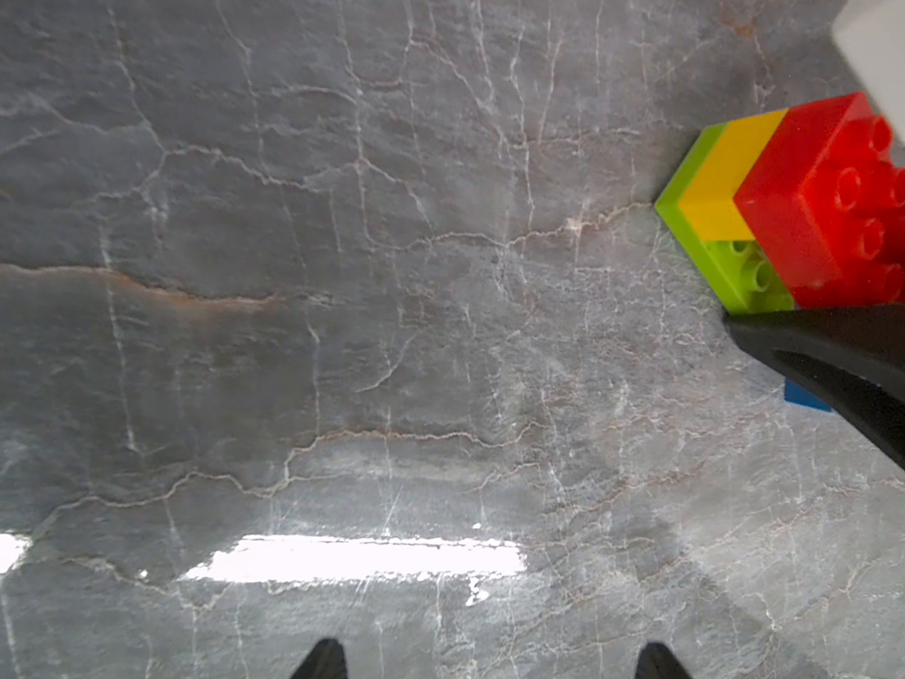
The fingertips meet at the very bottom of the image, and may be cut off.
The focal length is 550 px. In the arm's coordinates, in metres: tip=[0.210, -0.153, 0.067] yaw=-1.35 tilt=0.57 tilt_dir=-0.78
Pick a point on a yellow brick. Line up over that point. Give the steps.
Yellow brick: pixel (727, 173)
Where the gripper would land: (377, 531)
Offset right in the image: about 0.098 m
Offset up in the image: about 0.089 m
Image right, in the arm's axes = (cos(yaw), sin(yaw)) = (cos(-1.35), sin(-1.35)) = (0.219, -0.976)
Image up, in the arm's axes = (-sin(yaw), cos(yaw)) = (0.976, 0.219)
Move = offset right * image right + offset up * image up = 0.098 * (0.219, -0.976) + 0.089 * (0.976, 0.219) = (0.108, -0.076) m
New position = tip + move = (0.210, -0.153) + (0.108, -0.076) = (0.318, -0.229) m
Length of the move = sqrt(0.108^2 + (-0.076)^2) = 0.132 m
Lined up to begin with (within 0.02 m)? 0.132 >= 0.02, so no
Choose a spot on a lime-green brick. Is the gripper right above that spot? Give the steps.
Lime-green brick: pixel (739, 268)
Where the gripper would land: (377, 531)
Offset right in the image: about 0.117 m
Offset up in the image: about 0.063 m
Image right, in the arm's axes = (cos(yaw), sin(yaw)) = (cos(-1.35), sin(-1.35)) = (0.219, -0.976)
Image up, in the arm's axes = (-sin(yaw), cos(yaw)) = (0.976, 0.219)
Move = offset right * image right + offset up * image up = 0.117 * (0.219, -0.976) + 0.063 * (0.976, 0.219) = (0.087, -0.100) m
New position = tip + move = (0.210, -0.153) + (0.087, -0.100) = (0.297, -0.253) m
Length of the move = sqrt(0.087^2 + (-0.100)^2) = 0.133 m
Lined up (within 0.02 m)? 0.133 >= 0.02, so no
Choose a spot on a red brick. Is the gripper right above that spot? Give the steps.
Red brick: pixel (816, 199)
Where the gripper would land: (377, 531)
Offset right in the image: about 0.105 m
Offset up in the image: about 0.080 m
Image right, in the arm's axes = (cos(yaw), sin(yaw)) = (cos(-1.35), sin(-1.35)) = (0.219, -0.976)
Image up, in the arm's axes = (-sin(yaw), cos(yaw)) = (0.976, 0.219)
Move = offset right * image right + offset up * image up = 0.105 * (0.219, -0.976) + 0.080 * (0.976, 0.219) = (0.101, -0.085) m
New position = tip + move = (0.210, -0.153) + (0.101, -0.085) = (0.311, -0.238) m
Length of the move = sqrt(0.101^2 + (-0.085)^2) = 0.132 m
Lined up (within 0.02 m)? 0.132 >= 0.02, so no
